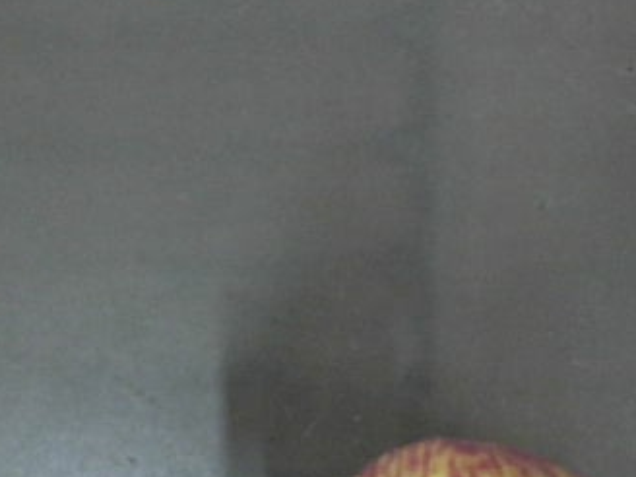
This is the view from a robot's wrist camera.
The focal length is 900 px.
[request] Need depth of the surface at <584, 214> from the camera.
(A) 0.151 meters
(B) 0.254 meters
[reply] (A) 0.151 meters
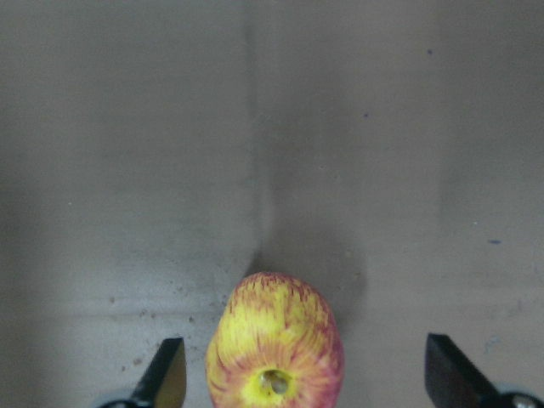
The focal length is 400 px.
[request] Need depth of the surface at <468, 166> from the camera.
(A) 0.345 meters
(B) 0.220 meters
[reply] (B) 0.220 meters
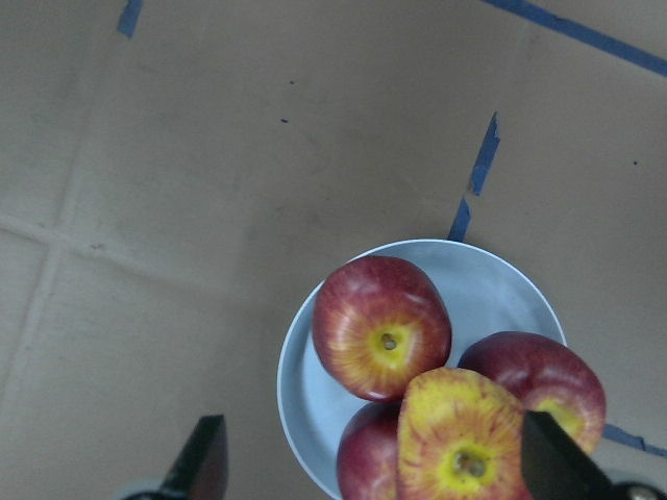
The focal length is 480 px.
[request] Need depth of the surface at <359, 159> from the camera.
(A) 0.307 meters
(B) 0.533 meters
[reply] (A) 0.307 meters
